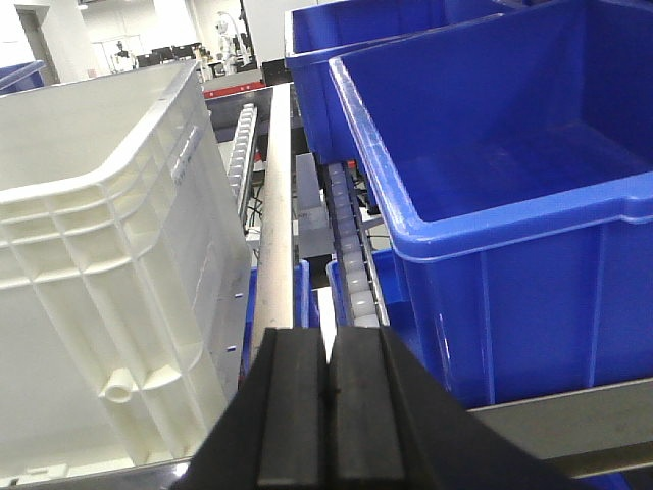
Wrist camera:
Prompt: closer to camera: pixel column 622, row 201 or pixel column 239, row 280? Answer in a sentence.
Response: The nearer one is pixel column 622, row 201.

Prompt: Give me the depth of pixel column 39, row 114. [mm] A rough figure will do. Tell me briefly.
Response: Estimated at 521 mm.

Prompt: What's the distance between pixel column 239, row 280 and pixel column 419, row 87 in mm? A rough figure will do. Tell me briefly.
Response: 370 mm

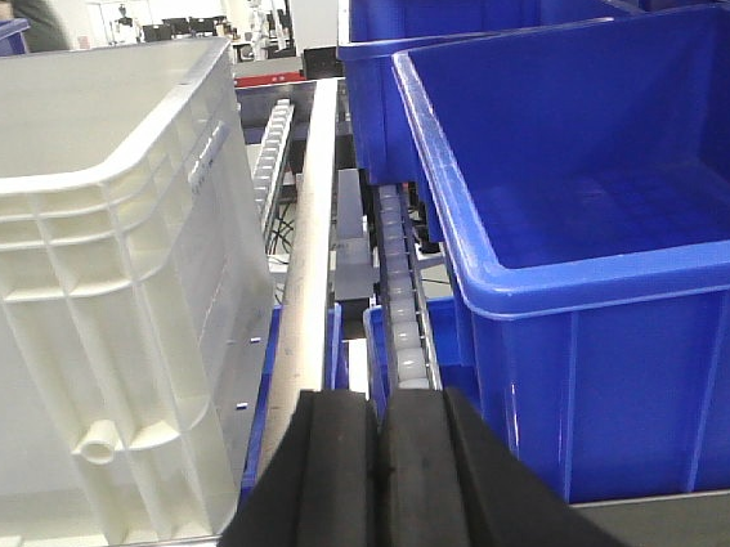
Prompt: closer to camera: pixel column 401, row 542 or pixel column 679, row 62? Answer in a sentence.
Response: The nearer one is pixel column 401, row 542.

Prompt: Give me the depth of pixel column 14, row 44. [mm] A rough figure will do. Tell me briefly.
Response: Estimated at 1139 mm.

Prompt: What's the distance between pixel column 581, row 17 and pixel column 637, row 104 in mm? A rough figure will do. Tell me briefly.
Response: 288 mm

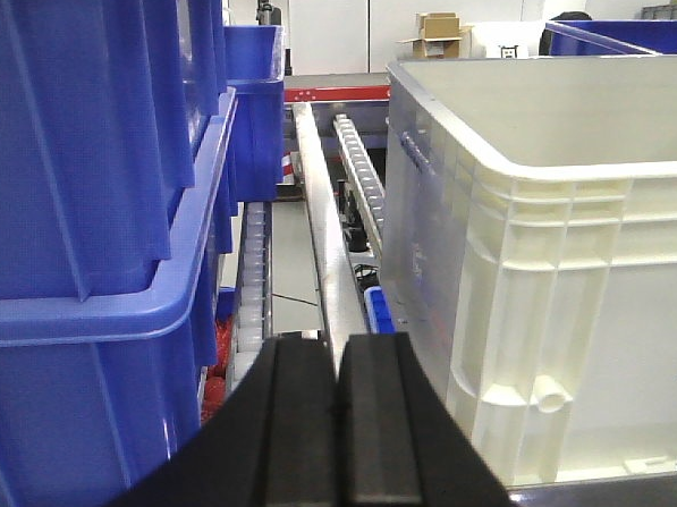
Prompt: closer to camera: pixel column 316, row 216 or pixel column 161, row 34? Answer in a sentence.
Response: The nearer one is pixel column 161, row 34.

Prompt: Give me the depth of pixel column 390, row 358. [mm] A rough figure will do. Tell me briefly.
Response: Estimated at 105 mm.

Prompt: What's the distance between pixel column 459, row 349 and pixel column 390, row 358 in mm? A rough figure will do. Tell me briefly.
Response: 239 mm

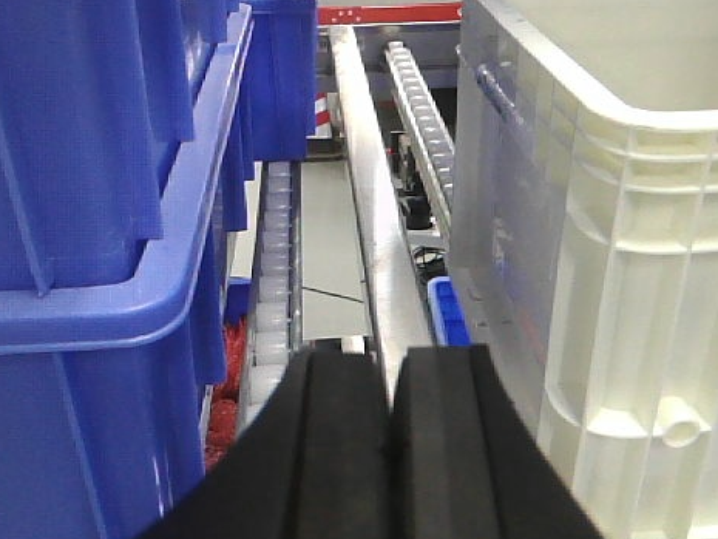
Prompt: closer to camera: pixel column 139, row 247 or pixel column 93, row 132? Answer in a sentence.
Response: The nearer one is pixel column 93, row 132.

Prompt: Give me the depth of pixel column 565, row 218. [mm] A rough figure will do. Tell me briefly.
Response: Estimated at 296 mm.

Prompt: What's the distance between pixel column 298, row 37 and pixel column 139, row 247 in mm? A rough figure will do. Tell me briefly.
Response: 513 mm

